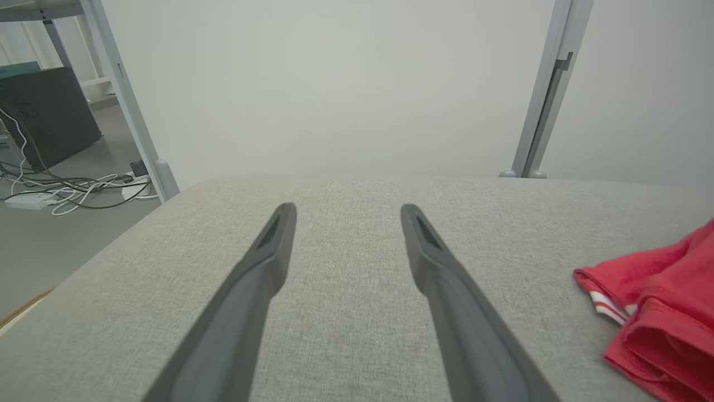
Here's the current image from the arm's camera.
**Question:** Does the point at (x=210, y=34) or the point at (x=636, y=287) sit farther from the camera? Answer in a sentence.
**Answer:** The more distant is the point at (x=210, y=34).

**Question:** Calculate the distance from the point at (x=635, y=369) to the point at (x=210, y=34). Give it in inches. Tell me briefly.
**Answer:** approx 32.7 in

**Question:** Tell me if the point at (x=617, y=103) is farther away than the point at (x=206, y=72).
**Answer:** nope

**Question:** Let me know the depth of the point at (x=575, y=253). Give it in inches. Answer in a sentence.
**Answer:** The depth is 9.5 in.

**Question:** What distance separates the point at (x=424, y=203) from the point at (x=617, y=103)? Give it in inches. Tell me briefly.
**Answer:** Best guess: 22.5 in.

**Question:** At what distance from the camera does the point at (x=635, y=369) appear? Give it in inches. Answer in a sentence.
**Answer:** It's about 5.9 in away.

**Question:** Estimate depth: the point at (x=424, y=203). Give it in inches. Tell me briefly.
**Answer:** Approximately 13.0 in.

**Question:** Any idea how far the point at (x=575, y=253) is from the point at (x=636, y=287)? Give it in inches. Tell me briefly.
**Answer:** Approximately 2.2 in.

